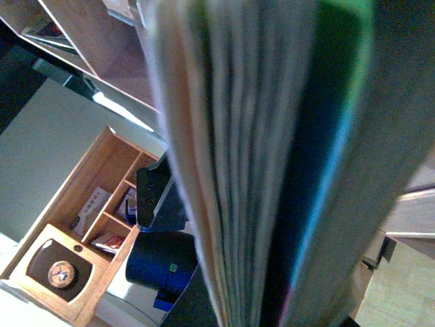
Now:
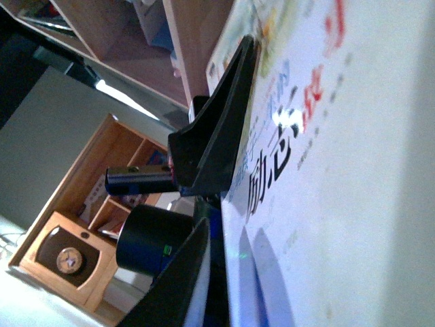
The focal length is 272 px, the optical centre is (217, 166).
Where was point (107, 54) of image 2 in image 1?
[107, 71]
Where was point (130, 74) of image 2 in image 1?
[129, 91]
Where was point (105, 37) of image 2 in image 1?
[106, 55]
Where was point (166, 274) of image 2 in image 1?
on the gripper
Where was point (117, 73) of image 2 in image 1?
[117, 90]
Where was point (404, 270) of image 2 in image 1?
moved
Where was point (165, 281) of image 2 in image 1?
on the gripper
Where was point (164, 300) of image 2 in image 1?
on the gripper
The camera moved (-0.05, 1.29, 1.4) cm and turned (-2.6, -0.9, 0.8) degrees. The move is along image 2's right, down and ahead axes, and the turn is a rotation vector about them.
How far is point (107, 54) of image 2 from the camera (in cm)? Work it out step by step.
In image 1: (107, 71)
Lens distortion: small
Without the rotation = (107, 71) rotated by (2.6, 0.9, -0.8) degrees = (109, 59)
Shift in y = 59 - 54 = 5 px, too small to triangulate
Depth ~ 86.3 cm
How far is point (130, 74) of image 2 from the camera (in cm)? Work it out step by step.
In image 1: (129, 91)
Lens distortion: small
Without the rotation = (129, 91) rotated by (2.6, 0.9, -0.8) degrees = (131, 79)
Shift in y = 79 - 74 = 5 px, too small to triangulate
Depth ~ 85.2 cm
